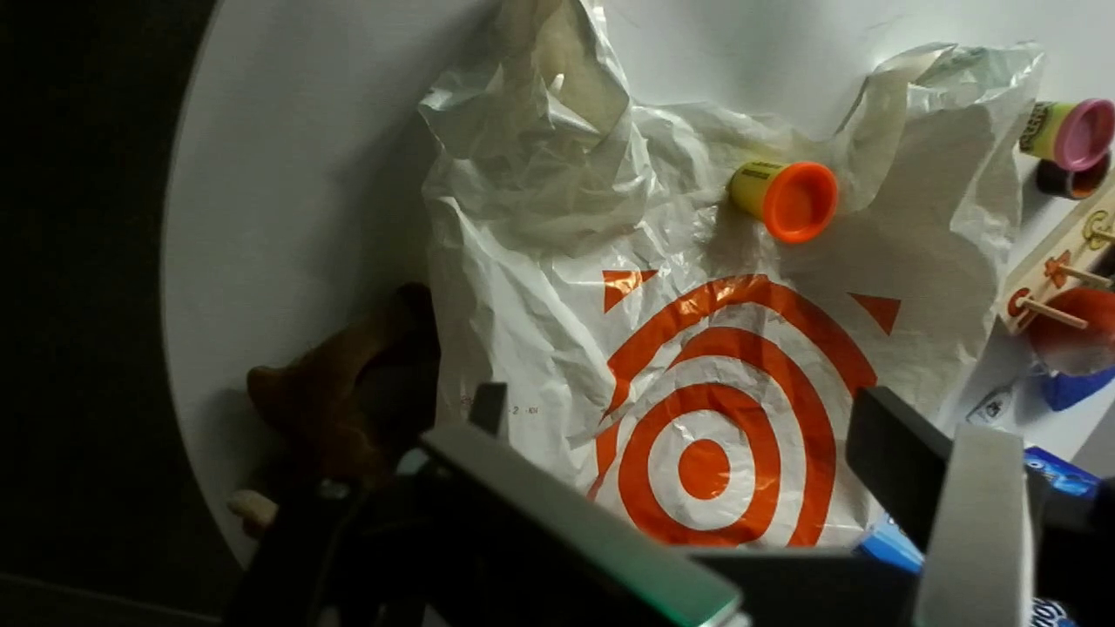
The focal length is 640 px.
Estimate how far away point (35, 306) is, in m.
1.046
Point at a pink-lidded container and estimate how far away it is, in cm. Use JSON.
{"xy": [1085, 134], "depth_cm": 47.6}
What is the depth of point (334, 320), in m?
0.396
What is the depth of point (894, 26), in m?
0.434
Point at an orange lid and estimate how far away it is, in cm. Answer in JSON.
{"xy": [801, 202], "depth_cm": 41.0}
